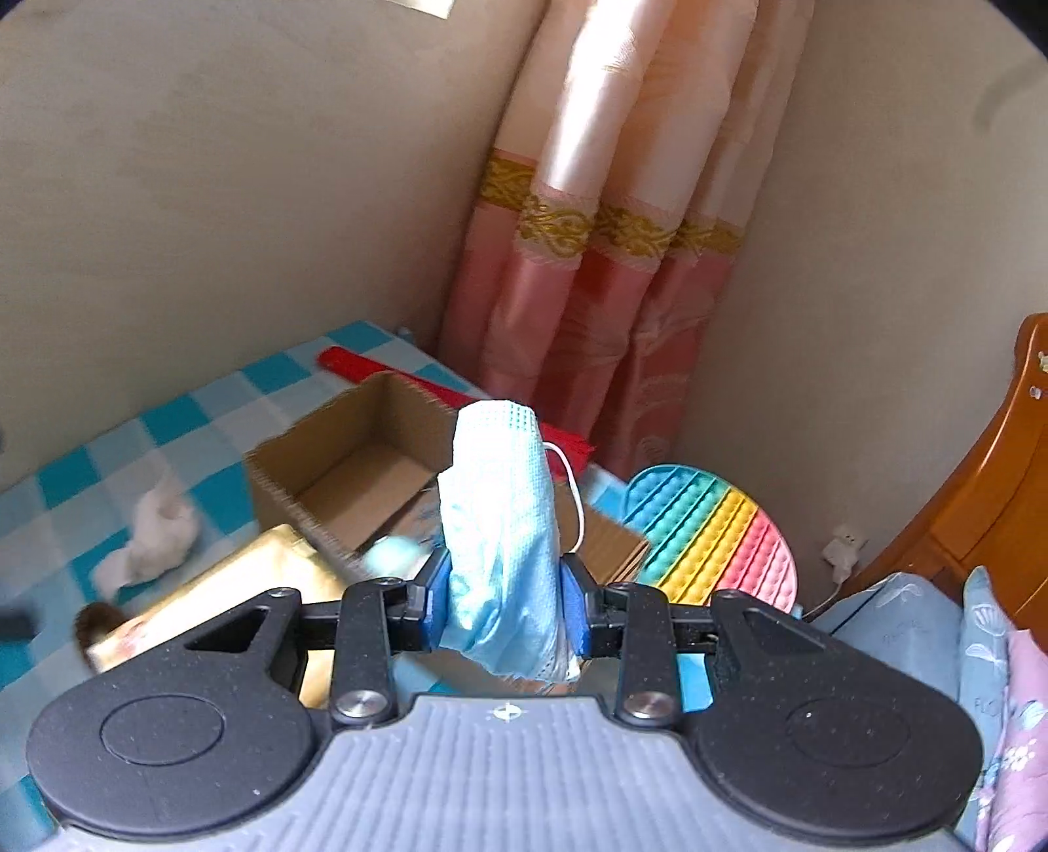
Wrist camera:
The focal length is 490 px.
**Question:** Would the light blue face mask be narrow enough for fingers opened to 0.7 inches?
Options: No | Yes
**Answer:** No

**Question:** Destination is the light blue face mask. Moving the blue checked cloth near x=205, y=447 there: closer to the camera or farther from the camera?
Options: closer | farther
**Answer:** closer

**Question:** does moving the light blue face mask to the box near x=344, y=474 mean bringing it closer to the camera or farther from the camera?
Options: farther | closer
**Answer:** farther

